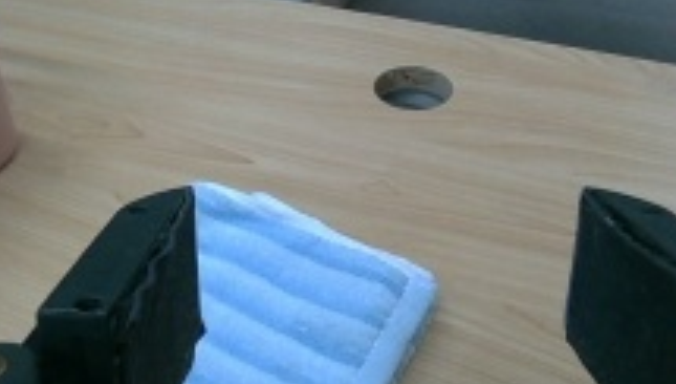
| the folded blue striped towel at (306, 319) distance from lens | 272 millimeters |
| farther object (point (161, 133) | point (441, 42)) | point (441, 42) |
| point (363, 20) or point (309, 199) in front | point (309, 199) |
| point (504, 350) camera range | 281 millimeters |
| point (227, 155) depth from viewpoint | 379 millimeters |
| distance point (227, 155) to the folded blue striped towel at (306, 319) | 137 millimeters |
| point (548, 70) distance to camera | 442 millimeters |
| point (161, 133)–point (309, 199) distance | 105 millimeters |
